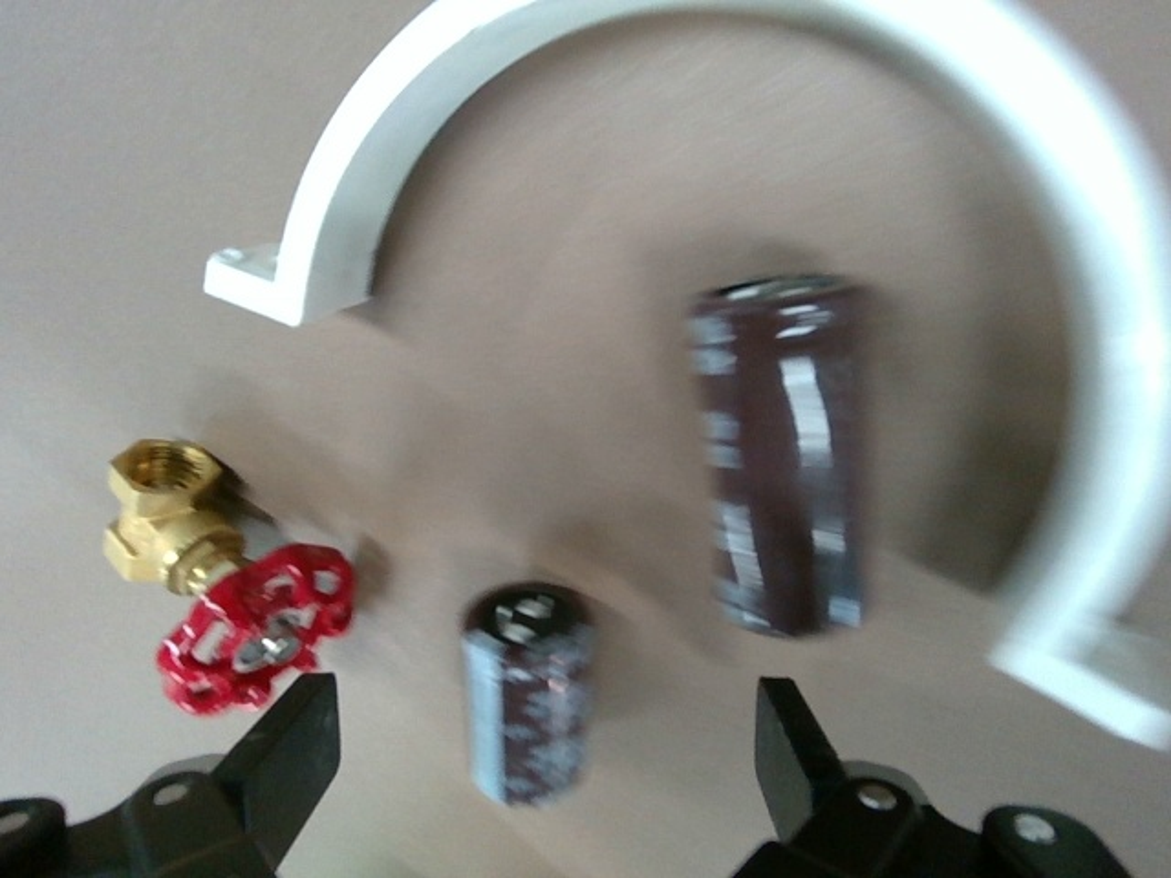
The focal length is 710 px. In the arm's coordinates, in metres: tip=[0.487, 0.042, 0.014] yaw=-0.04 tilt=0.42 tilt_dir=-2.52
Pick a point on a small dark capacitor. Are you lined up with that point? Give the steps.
Small dark capacitor: at (529, 697)
Going straight down, the gripper lands at: (546, 714)
Offset right in the image ≈ -0.002 m
Offset up in the image ≈ 0.008 m
Image right, in the arm's axes = (cos(yaw), sin(yaw)) = (cos(-0.04), sin(-0.04)) = (0.999, -0.040)
Image up, in the arm's axes = (-sin(yaw), cos(yaw)) = (0.040, 0.999)
Move = offset right · image right + offset up · image up = -0.002 · (0.999, -0.040) + 0.008 · (0.040, 0.999) = (-0.002, 0.008) m
Goal = tip + move = (0.487, 0.042) + (-0.002, 0.008) = (0.485, 0.050) m
Length of the move = √((-0.002)² + 0.008²) = 0.008 m
Lined up (within 0.02 m)? 0.008 < 0.02, so yes
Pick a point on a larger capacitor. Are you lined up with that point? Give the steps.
Larger capacitor: at (782, 460)
Going straight down, the gripper lands at: (546, 714)
Offset right in the image ≈ 0.048 m
Offset up in the image ≈ 0.071 m
Image right, in the arm's axes = (cos(yaw), sin(yaw)) = (cos(-0.04), sin(-0.04)) = (0.999, -0.040)
Image up, in the arm's axes = (-sin(yaw), cos(yaw)) = (0.040, 0.999)
Move = offset right · image right + offset up · image up = 0.048 · (0.999, -0.040) + 0.071 · (0.040, 0.999) = (0.051, 0.069) m
Goal = tip + move = (0.487, 0.042) + (0.051, 0.069) = (0.538, 0.111) m
Length of the move = √(0.051² + 0.069²) = 0.086 m
Lined up (within 0.02 m)? 0.086 ≥ 0.02, so no
